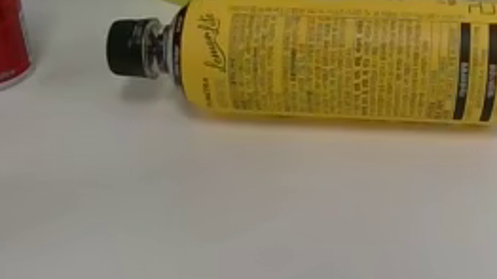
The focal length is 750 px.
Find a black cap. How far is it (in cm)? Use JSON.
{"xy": [128, 40], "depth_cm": 38.7}
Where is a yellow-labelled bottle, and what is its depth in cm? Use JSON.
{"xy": [393, 57], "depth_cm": 35.4}
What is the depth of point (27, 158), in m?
0.368
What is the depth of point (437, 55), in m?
0.352
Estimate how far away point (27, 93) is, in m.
0.420
